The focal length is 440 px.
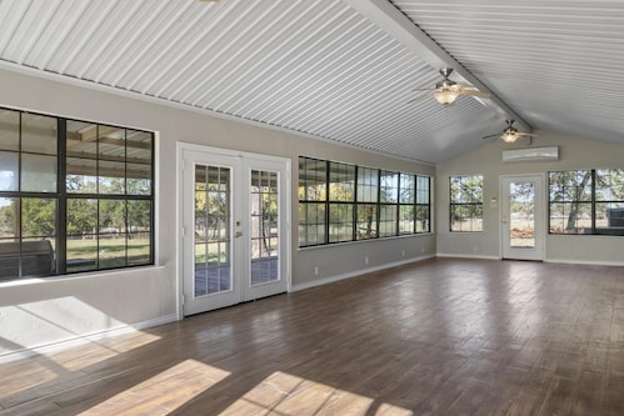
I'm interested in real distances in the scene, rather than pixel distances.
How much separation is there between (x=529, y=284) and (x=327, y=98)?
4.67 meters

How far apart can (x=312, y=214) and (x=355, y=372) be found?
4151mm

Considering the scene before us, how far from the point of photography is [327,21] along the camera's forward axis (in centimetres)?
431

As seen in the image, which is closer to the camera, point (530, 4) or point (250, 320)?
point (530, 4)

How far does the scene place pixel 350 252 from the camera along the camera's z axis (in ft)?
27.4

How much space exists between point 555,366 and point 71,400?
12.1 ft

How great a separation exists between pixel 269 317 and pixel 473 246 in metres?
7.52

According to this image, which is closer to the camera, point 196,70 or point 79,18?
point 79,18

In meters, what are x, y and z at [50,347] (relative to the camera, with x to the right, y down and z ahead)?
(-2.39, 1.28, 4.17)

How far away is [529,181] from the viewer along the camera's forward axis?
411 inches

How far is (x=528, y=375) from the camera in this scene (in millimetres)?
3324

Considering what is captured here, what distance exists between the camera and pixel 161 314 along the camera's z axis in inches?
201

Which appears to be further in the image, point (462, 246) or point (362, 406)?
point (462, 246)

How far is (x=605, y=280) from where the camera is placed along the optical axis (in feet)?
24.5

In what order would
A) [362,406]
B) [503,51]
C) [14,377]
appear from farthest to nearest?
[503,51] > [14,377] > [362,406]

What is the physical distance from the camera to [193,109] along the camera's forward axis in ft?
17.7

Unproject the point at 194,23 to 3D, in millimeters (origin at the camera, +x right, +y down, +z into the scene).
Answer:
(-1039, -1647, 3953)

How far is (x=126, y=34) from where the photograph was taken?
3919mm

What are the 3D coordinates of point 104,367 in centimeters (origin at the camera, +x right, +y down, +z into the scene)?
(-171, 133, 374)

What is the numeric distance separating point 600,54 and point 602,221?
22.4 feet

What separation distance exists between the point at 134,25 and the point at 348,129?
13.7 ft

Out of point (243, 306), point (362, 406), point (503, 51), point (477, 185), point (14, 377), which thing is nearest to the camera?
point (362, 406)

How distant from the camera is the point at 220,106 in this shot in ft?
18.2
